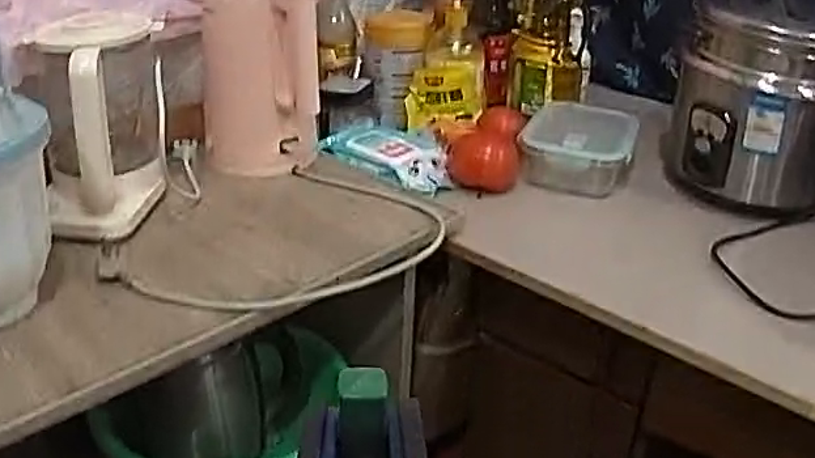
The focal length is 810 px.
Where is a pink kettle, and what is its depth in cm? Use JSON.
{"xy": [254, 16], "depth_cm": 92.9}
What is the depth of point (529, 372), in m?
1.080
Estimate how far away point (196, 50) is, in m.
1.068
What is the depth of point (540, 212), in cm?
99.8
